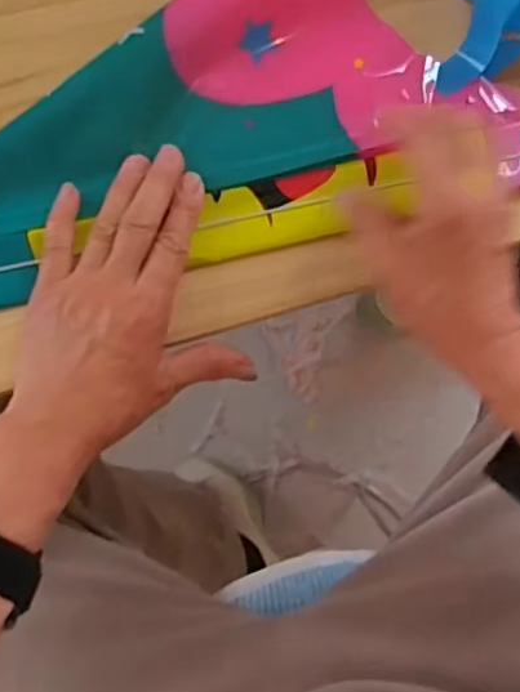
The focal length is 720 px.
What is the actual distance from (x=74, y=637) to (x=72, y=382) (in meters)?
0.160

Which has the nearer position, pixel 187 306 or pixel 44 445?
pixel 44 445

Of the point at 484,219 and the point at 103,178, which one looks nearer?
the point at 484,219

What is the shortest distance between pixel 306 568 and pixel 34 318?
0.256 m

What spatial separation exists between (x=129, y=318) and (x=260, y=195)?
11.3 cm

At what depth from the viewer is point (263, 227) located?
17.45 inches

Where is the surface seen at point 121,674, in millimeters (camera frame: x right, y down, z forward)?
(-76, 185, 441)

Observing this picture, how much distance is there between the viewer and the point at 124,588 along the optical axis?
0.471 m

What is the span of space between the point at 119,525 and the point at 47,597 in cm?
16.5

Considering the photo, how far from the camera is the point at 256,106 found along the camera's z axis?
448mm

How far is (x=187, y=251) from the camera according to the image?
432 millimetres

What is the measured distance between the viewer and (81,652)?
449 millimetres

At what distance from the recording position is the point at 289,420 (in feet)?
3.108

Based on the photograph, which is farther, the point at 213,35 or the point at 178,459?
the point at 178,459

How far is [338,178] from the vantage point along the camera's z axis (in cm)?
44.5

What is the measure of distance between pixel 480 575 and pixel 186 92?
1.114 feet

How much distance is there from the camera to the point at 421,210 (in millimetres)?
355

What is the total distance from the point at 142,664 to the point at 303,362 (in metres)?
0.539

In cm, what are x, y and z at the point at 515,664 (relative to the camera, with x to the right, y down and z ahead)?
(14.4, 17.6, 40.9)

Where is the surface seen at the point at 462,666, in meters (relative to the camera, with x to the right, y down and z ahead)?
(0.115, 0.178, 0.413)

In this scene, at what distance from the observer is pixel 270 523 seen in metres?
0.936

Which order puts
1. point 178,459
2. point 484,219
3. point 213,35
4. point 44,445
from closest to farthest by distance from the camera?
point 484,219 < point 44,445 < point 213,35 < point 178,459

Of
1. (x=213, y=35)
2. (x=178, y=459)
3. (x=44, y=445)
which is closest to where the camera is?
(x=44, y=445)
